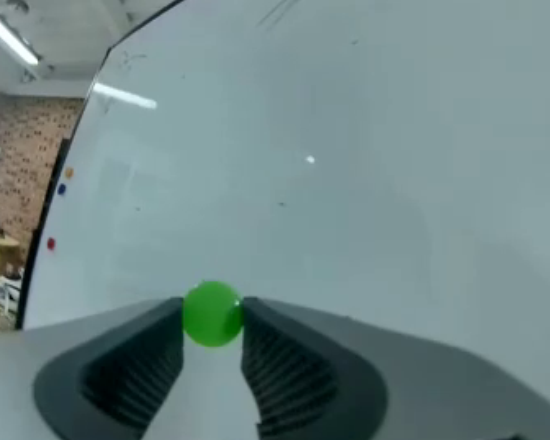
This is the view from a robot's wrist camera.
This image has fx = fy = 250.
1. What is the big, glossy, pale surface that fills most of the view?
A whiteboard
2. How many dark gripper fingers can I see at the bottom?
Two
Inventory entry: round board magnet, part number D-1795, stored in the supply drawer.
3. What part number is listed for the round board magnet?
D-1795
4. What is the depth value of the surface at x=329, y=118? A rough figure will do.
0.21 metres
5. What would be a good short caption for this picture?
Gripper holding a round green object
